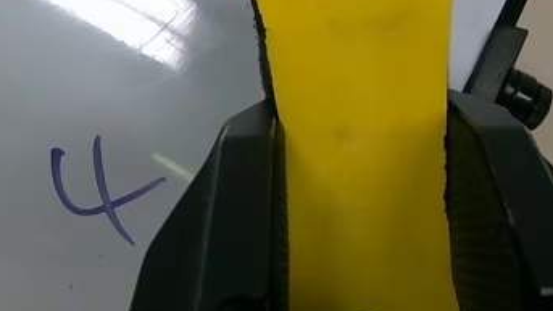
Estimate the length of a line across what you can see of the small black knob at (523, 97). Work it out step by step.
Physical span ≈ 1.3 cm
Endpoints: (505, 84), (547, 114)
Apparent span = √((547 − 505)² + (114 − 84)²) = 52 px
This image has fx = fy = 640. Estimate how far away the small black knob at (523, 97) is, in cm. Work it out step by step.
Distance from the camera = focal length × physical span ÷ apparent span = 640 × 1.3 ÷ 52 = 16.0 cm
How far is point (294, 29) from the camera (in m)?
0.091
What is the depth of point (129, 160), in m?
0.157
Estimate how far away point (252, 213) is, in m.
0.069
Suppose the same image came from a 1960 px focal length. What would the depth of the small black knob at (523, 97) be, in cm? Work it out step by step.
Distance from the camera = focal length × physical span ÷ apparent span = 1960 × 1.3 ÷ 52 = 49.0 cm
